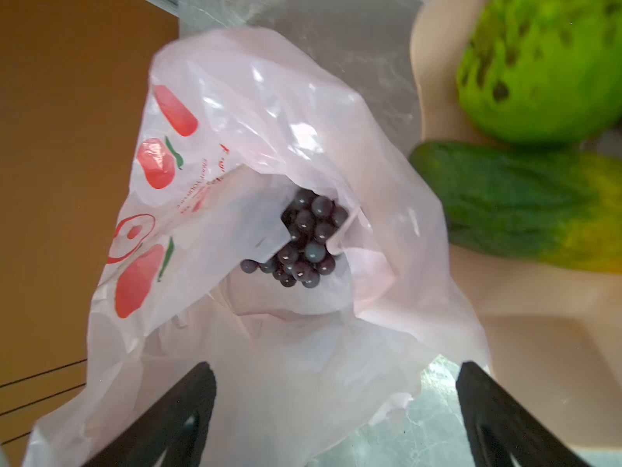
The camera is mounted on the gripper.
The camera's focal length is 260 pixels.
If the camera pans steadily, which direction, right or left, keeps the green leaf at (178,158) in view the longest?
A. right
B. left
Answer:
B
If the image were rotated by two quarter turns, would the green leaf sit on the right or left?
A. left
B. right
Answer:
B
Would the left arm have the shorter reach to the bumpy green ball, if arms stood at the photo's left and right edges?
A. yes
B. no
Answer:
B
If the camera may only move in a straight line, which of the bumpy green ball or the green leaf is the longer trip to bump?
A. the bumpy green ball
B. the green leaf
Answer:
B
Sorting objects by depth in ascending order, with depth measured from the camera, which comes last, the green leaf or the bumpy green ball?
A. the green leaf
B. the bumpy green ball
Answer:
A
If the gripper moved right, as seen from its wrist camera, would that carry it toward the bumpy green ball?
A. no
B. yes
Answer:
B
